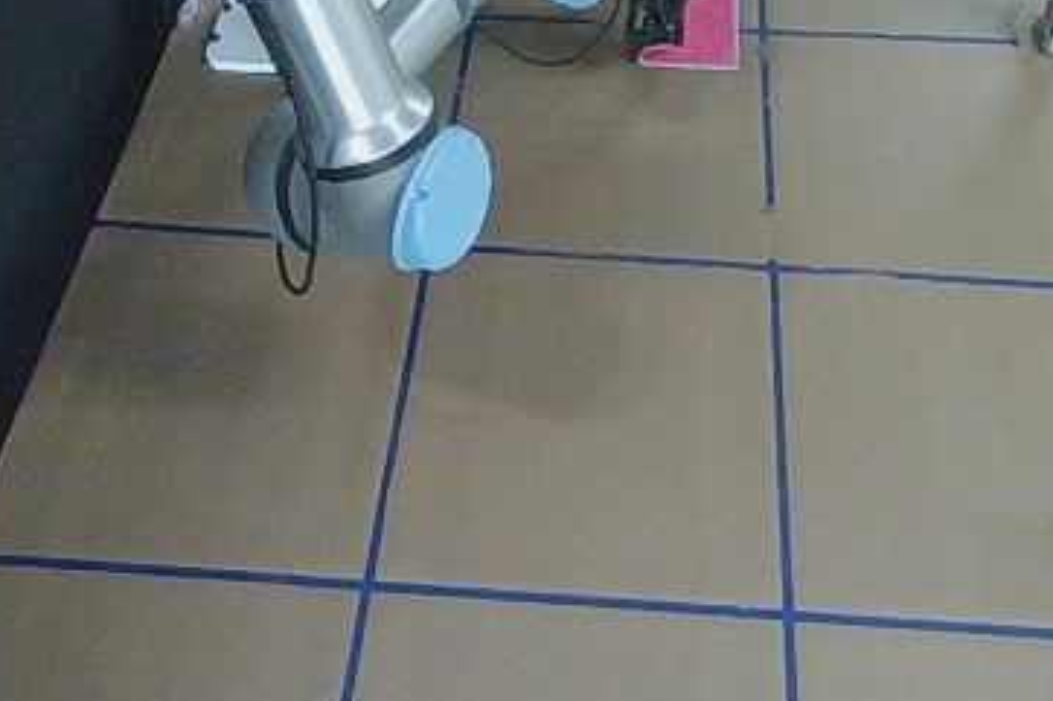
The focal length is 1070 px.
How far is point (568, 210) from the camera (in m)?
1.286
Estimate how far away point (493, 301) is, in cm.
121.4
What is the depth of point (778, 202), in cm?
129.8
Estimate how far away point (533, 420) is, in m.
1.125
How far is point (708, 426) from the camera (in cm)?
112.0
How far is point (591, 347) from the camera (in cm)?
117.6
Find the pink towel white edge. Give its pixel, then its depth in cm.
(711, 42), 143.5 cm
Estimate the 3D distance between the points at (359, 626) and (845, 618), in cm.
45.5
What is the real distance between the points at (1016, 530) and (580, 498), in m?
0.431
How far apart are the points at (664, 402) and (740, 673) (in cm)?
28.4
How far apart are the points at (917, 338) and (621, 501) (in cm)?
38.6
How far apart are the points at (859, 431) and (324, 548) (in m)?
0.555
